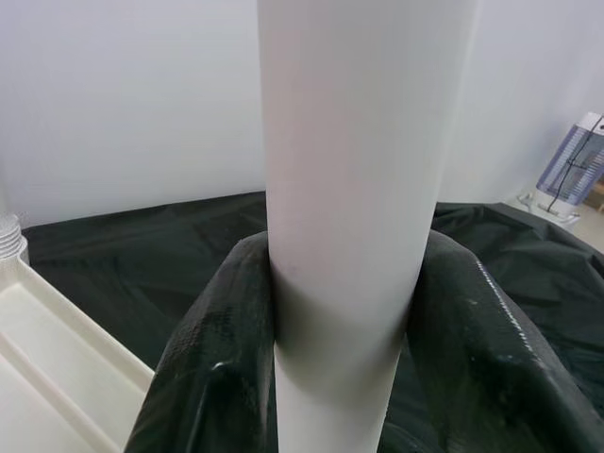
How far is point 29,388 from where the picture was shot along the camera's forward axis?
10.78 inches

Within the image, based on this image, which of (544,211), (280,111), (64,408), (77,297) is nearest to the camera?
(280,111)

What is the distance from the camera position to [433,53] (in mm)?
55

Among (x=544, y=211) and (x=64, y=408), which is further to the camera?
(x=544, y=211)

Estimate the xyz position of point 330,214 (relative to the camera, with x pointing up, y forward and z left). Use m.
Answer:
(0.002, 0.063, -0.004)

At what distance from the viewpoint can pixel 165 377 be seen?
0.058 metres

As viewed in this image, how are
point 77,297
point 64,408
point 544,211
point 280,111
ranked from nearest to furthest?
point 280,111
point 64,408
point 77,297
point 544,211

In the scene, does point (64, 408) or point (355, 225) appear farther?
point (64, 408)

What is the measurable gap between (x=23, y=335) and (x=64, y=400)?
0.080m

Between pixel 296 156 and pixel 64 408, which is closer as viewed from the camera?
pixel 296 156

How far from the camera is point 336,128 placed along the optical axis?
5.8cm

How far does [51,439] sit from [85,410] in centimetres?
2.4

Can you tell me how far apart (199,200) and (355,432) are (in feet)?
1.754

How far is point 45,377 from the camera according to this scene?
28.3 cm

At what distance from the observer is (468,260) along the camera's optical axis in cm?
7.2

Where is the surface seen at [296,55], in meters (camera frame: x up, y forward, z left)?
(0.027, 0.057, 0.002)

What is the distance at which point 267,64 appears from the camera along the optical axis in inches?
2.46

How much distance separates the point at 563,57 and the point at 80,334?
105.0cm

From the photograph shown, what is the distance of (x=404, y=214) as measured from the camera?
0.209ft

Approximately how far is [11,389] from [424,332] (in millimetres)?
323

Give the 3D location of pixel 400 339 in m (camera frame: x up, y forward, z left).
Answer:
(-0.024, 0.083, -0.020)

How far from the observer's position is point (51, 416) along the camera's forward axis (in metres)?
0.262

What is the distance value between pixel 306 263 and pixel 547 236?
83.3 cm
